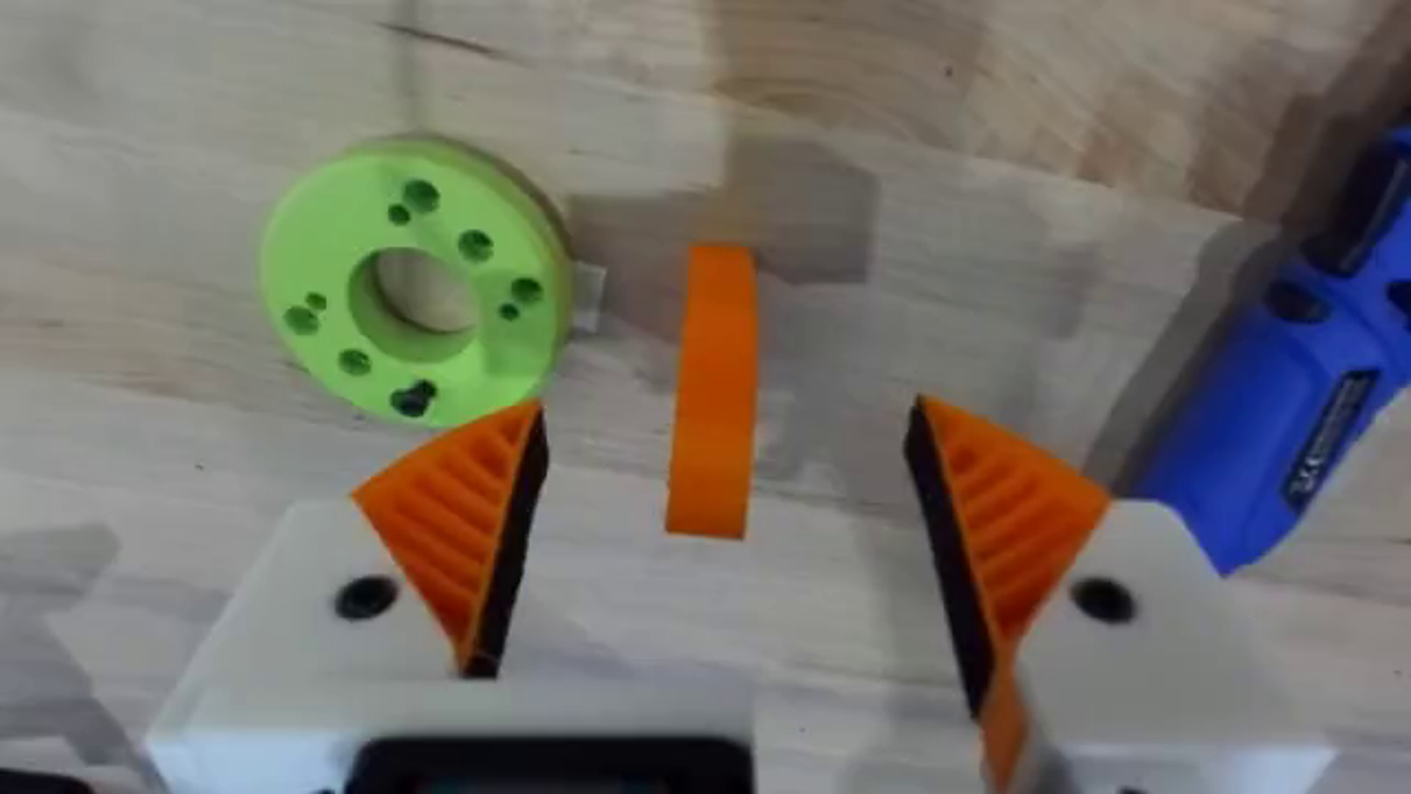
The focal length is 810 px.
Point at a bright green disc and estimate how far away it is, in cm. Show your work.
Pixel: (408, 195)
Edge pixels: (276, 210), (556, 350)
Apparent size = sqrt((556 - 276)^2 + (350 - 210)^2) = 313 px
Actual size: about 8.6 cm
Depth = focal length * actual size / apparent size = 810 * 8.6 / 313 = 22.3 cm
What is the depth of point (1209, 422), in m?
0.249
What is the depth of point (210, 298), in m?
0.258
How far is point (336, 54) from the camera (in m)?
0.220
